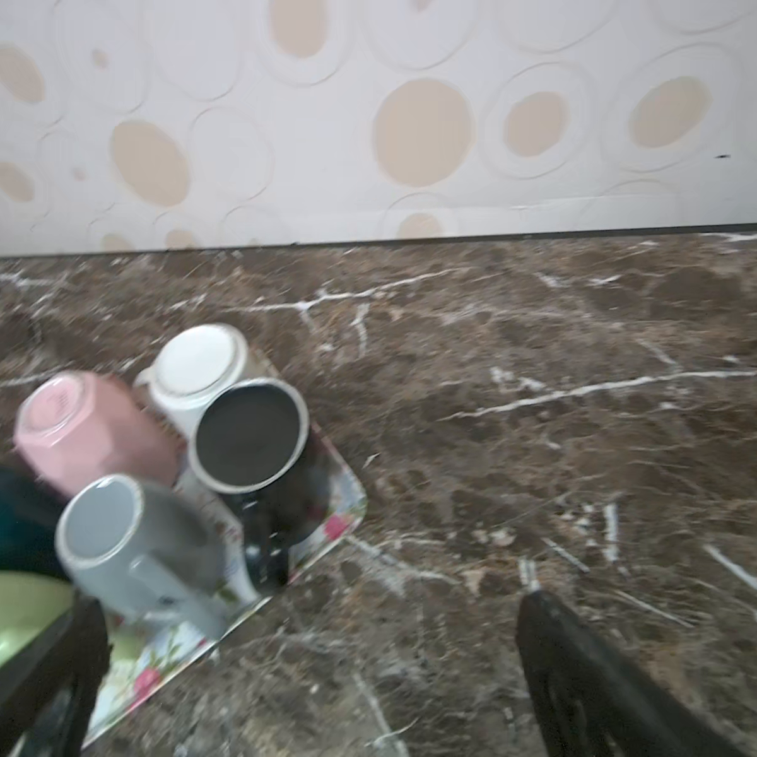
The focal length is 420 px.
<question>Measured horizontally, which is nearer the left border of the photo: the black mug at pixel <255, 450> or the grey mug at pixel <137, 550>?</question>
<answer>the grey mug</answer>
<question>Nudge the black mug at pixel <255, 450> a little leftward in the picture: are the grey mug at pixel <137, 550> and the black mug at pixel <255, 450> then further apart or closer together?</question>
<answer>closer together</answer>
